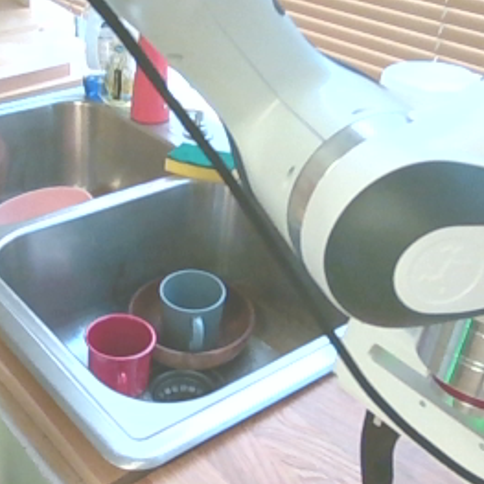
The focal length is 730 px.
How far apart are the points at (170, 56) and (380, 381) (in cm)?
25.7
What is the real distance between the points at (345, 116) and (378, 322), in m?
0.102
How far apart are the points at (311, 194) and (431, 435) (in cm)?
20.8
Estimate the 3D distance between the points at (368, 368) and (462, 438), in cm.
7.6
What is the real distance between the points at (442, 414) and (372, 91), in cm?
20.3
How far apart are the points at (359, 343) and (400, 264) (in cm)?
19.0
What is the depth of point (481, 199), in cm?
30.3
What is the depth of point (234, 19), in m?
0.361
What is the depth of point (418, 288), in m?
0.321
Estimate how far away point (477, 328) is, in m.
0.380
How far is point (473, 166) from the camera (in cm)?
30.8
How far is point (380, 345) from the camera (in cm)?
48.2
